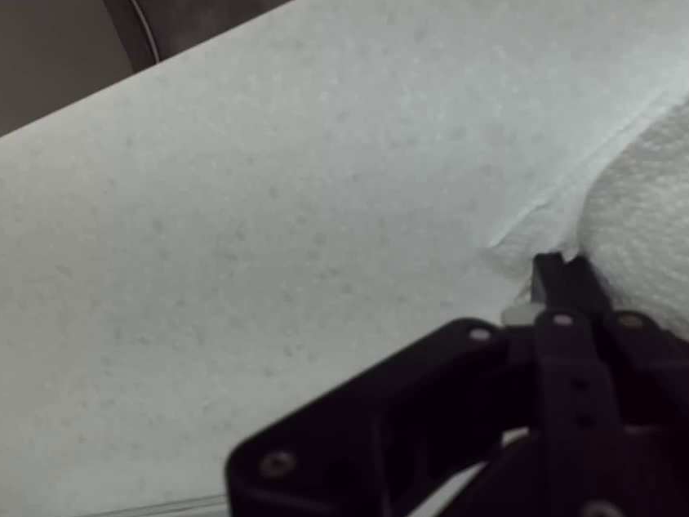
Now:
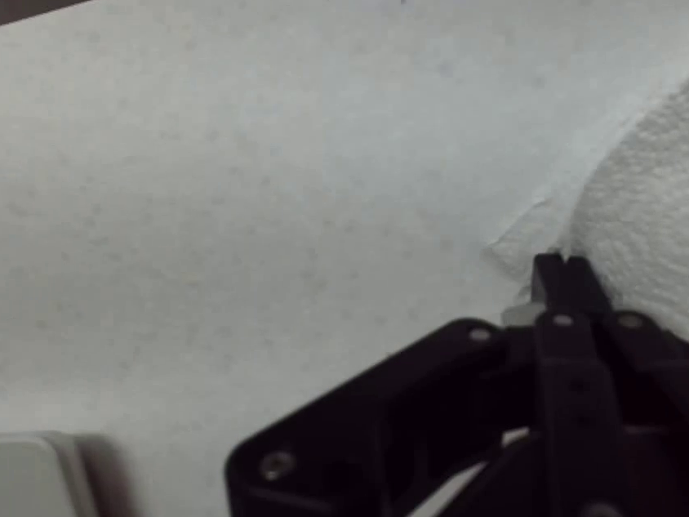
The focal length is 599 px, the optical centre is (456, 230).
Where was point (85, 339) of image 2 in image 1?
[322, 379]
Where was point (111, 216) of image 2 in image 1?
[338, 244]
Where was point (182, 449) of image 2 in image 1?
hidden
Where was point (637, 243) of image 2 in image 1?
moved
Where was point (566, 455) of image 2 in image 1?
on the gripper
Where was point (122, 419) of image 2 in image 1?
hidden
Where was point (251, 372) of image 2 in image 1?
hidden
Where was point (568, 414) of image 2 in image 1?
on the gripper
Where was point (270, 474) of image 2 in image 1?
on the gripper
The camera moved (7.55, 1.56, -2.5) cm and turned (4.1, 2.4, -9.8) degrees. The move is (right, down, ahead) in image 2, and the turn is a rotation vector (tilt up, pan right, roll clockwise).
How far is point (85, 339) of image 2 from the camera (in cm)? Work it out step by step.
Match in image 1: (322, 379)
Lens distortion: small
Without the rotation = (322, 379) rotated by (-4.1, -2.4, 9.8) degrees = (265, 399)
Disparity in x = 265 - 85 = 180 px
Pixels from centre = 265 - 456 = -191 px
Depth = (focal length * move right - pixels from centre * move ahead) / disparity = (599 * 7.55 - (-191) * (-2.5)) / 180 = (4522.45 - 477.5) / 180 = 4044.95 / 180 = 22.5 cm
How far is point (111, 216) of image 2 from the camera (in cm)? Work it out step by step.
Match in image 1: (338, 244)
Lens distortion: small
Without the rotation = (338, 244) rotated by (-4.1, -2.4, 9.8) degrees = (307, 264)
Disparity in x = 307 - 111 = 196 px
Pixels from centre = 307 - 456 = -149 px
Depth = (focal length * move right - pixels from centre * move ahead) / disparity = (599 * 7.55 - (-149) * (-2.5)) / 196 = (4522.45 - 372.5) / 196 = 4149.95 / 196 = 21.2 cm
